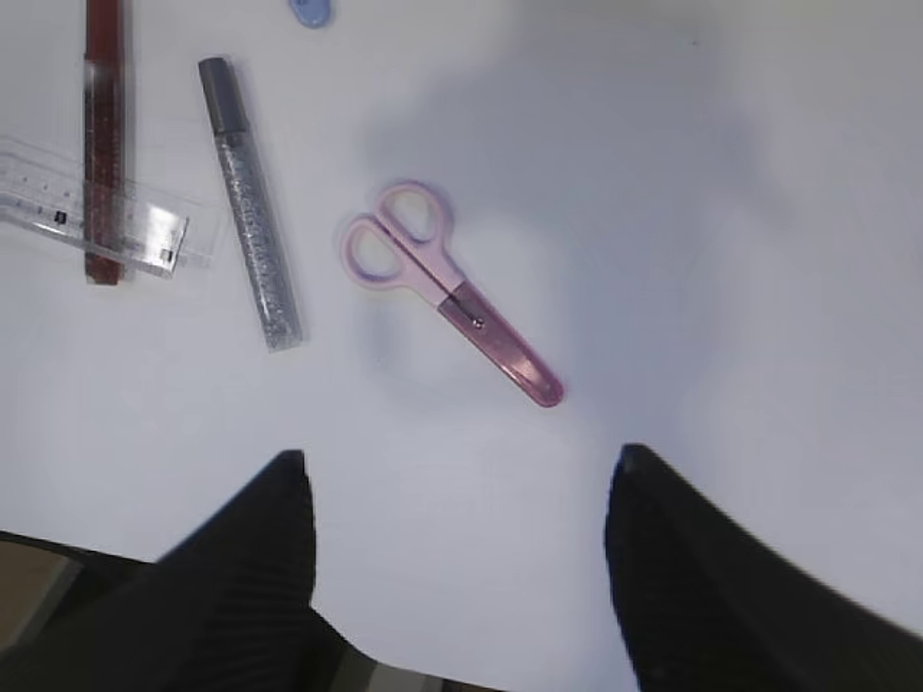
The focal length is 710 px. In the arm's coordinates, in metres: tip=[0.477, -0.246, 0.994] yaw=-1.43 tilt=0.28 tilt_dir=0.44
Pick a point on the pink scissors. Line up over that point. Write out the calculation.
Pink scissors: pixel (449, 291)
Going straight down, the gripper lands at: (486, 304)
Gap right in the image ≈ -0.016 m
Gap up in the image ≈ 0.006 m
Image right, in the arm's axes = (cos(yaw), sin(yaw)) = (cos(-1.43), sin(-1.43)) = (0.140, -0.990)
Image up, in the arm's axes = (-sin(yaw), cos(yaw)) = (0.990, 0.140)
Move = gap right × image right + gap up × image up = -0.016 × (0.140, -0.990) + 0.006 × (0.990, 0.140) = (0.004, 0.017) m
Goal = tip + move = (0.477, -0.246) + (0.004, 0.017) = (0.481, -0.229) m
Length of the move = √(0.004² + 0.017²) = 0.017 m
Lined up already (within 0.02 m)? 0.017 < 0.02, so yes
